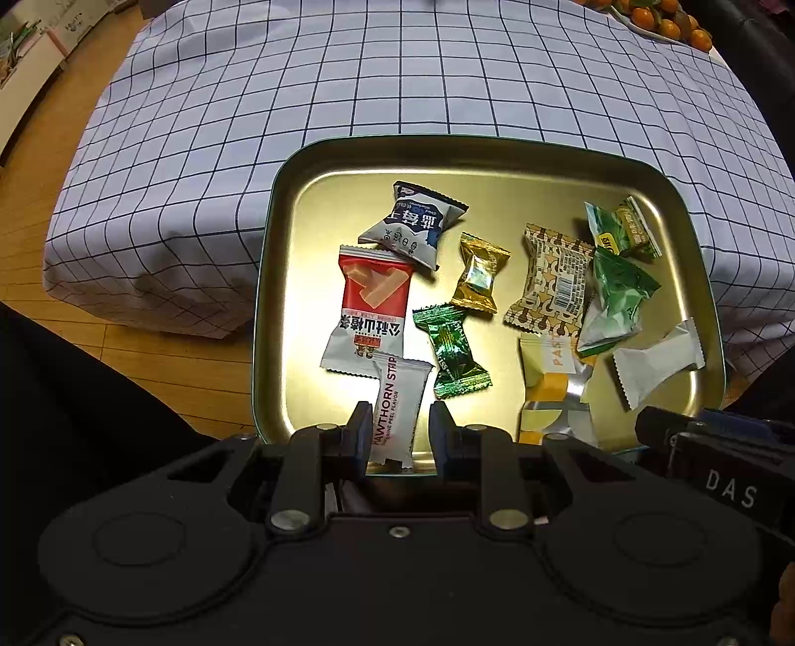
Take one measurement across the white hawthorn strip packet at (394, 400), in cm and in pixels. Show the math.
True size ≈ 6.2 cm
Endpoints: (382, 463), (403, 358)
Apparent size = √((403 − 382)² + (463 − 358)²) = 107 px
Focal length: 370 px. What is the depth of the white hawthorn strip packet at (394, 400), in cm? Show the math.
Distance from the camera = focal length × true size ÷ apparent size = 370 × 6.2 ÷ 107 = 21.4 cm
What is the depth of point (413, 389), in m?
0.208
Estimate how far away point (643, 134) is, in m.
0.278
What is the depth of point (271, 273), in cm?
22.3
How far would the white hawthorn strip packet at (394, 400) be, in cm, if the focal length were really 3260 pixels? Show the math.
Distance from the camera = focal length × true size ÷ apparent size = 3260 × 6.2 ÷ 107 = 188.9 cm
